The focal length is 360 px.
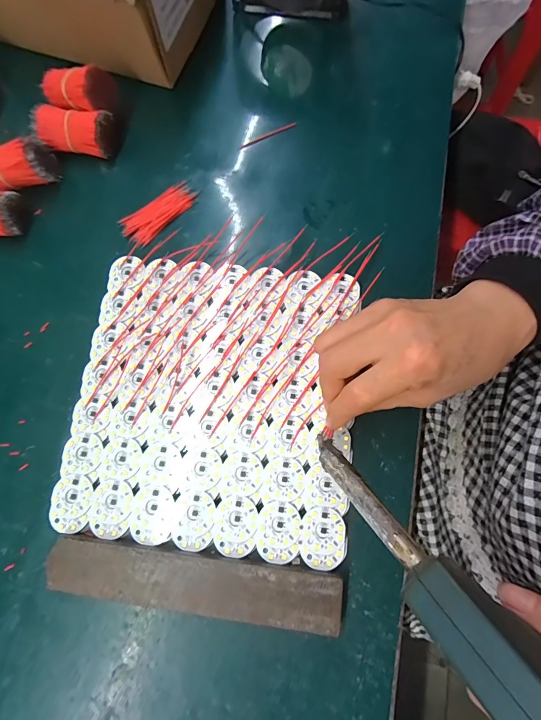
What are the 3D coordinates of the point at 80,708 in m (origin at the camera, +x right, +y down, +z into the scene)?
(-0.126, 0.232, 0.236)

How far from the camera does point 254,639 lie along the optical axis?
0.796ft

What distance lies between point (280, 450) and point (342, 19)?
17.81 inches

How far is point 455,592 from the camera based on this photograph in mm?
160

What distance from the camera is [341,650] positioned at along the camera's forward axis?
0.786 ft

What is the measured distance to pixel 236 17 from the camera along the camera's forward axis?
1.289ft

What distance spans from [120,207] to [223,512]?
28.8 centimetres

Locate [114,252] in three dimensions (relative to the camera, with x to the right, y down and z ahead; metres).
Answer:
(-0.142, -0.098, 0.324)

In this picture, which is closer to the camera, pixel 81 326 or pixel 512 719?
pixel 512 719

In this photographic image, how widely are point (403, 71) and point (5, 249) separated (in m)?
0.426

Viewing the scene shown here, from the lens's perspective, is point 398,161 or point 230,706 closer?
point 230,706

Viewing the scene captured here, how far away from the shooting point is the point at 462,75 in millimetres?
423

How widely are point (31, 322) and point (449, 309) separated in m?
0.332

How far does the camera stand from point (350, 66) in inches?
15.06

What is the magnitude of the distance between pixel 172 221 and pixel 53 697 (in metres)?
0.372

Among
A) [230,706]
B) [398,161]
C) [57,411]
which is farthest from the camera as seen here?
[398,161]

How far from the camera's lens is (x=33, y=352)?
0.303m

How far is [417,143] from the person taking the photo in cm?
34.1

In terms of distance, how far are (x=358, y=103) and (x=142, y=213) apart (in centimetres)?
24.2

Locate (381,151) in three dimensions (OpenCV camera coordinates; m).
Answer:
(0.106, -0.199, 0.338)

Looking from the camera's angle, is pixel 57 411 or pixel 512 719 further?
pixel 57 411

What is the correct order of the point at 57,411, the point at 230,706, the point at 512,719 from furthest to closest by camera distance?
the point at 57,411 > the point at 230,706 > the point at 512,719

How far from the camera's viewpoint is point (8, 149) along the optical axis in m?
0.311
